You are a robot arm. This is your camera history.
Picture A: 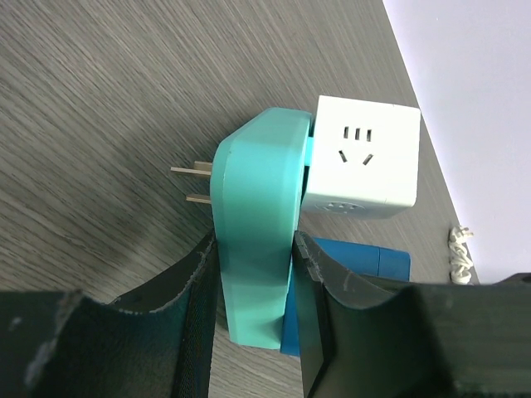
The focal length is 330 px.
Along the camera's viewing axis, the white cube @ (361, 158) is 175 mm out.
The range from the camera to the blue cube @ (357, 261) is 174 mm.
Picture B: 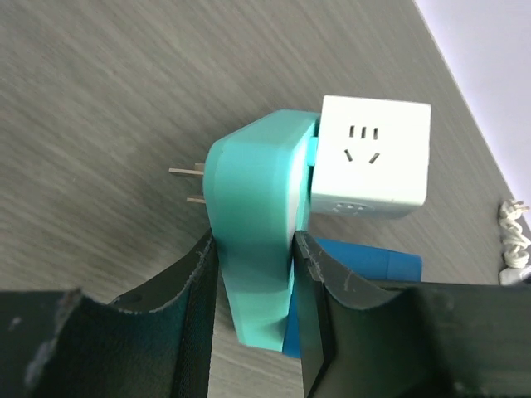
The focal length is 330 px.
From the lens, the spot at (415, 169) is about 173 mm away.
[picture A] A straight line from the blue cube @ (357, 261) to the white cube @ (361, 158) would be 55 mm long.
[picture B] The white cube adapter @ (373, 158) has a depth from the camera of 175 mm.
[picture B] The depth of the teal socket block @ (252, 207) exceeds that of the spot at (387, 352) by 73 mm.
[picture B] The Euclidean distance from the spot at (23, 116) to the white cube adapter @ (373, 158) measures 169 mm.
